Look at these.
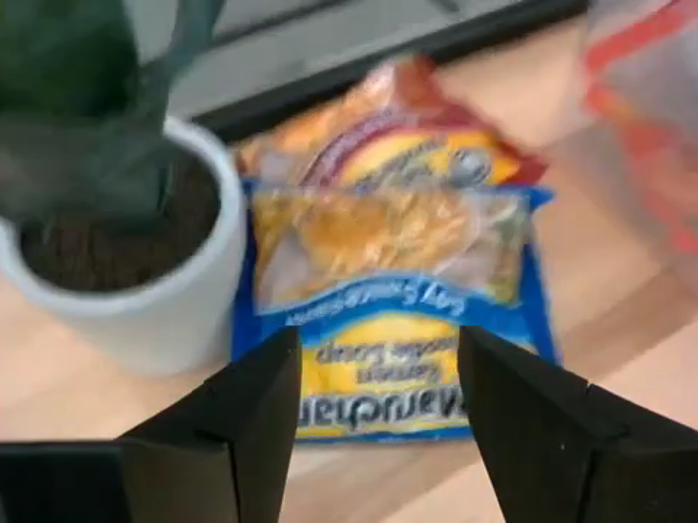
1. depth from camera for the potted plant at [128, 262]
6.9 in
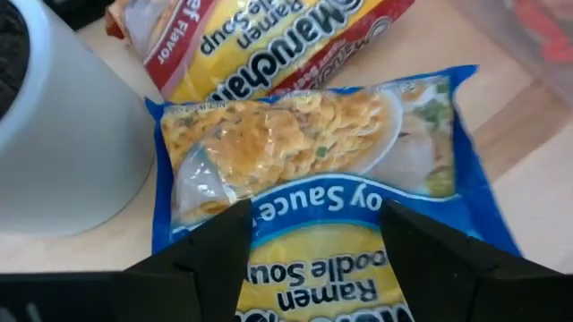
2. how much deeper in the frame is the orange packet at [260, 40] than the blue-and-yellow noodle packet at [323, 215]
1.3 in
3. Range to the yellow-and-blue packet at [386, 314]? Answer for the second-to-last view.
8.2 in
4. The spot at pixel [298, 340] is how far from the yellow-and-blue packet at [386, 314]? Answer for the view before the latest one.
4.5 in
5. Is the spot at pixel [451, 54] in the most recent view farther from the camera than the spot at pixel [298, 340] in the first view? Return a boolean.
true
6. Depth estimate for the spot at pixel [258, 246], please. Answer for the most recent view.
4.4 in
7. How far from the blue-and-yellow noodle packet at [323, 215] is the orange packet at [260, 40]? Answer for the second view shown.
3.6 in
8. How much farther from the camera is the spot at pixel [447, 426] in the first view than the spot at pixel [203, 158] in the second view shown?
3.3 in
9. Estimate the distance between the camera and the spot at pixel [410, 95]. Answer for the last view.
4.7 in
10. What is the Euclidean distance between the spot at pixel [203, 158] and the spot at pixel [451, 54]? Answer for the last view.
6.5 in
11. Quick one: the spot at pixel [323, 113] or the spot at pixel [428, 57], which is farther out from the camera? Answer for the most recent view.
the spot at pixel [428, 57]
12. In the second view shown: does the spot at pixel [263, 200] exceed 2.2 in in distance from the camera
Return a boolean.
true
